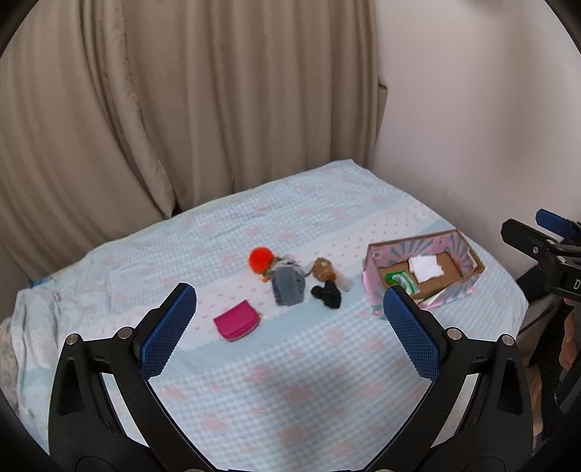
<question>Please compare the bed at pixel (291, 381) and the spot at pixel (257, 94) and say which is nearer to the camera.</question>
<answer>The bed at pixel (291, 381)</answer>
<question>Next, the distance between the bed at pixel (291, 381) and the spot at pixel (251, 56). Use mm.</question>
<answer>Around 1010 mm</answer>
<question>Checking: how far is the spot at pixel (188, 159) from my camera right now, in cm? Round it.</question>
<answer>Around 82 cm</answer>
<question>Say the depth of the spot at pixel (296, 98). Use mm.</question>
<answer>Around 830 mm</answer>
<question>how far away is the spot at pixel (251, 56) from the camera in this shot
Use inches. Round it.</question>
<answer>Around 26 in</answer>
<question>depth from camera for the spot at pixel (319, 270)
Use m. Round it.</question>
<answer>Around 0.58 m</answer>
